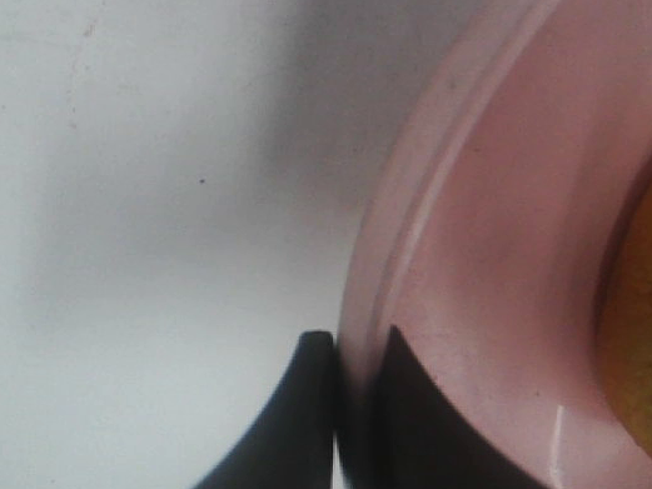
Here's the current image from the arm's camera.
Input: Find the distance between the spot at [285, 238] and the camera. I need it in m. Digits only.
Output: 0.157
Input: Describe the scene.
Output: A close-up view shows a pink dish with a smooth raised rim on a pale, lightly speckled surface. Part of a rounded orange-yellow object is visible at the right edge, inside the dish. Dark gripper fingers reach in from the bottom, on either side of the rim.
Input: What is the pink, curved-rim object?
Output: It looks like a pink dish, such as a plate or bowl.
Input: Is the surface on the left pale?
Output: Yes, the surface on the left is a pale whitish grey.
Input: How far away does the plate seen at [487, 211] sit from the point where this was shot, in m? Digits only.
Output: 0.128
Input: Could you estimate how far the spot at [636, 241] is from the camera, in m? Digits only.
Output: 0.138
Input: Distance between the plate seen at [487, 211] and the spot at [285, 238] please
I need it in m. Digits only.
Output: 0.052
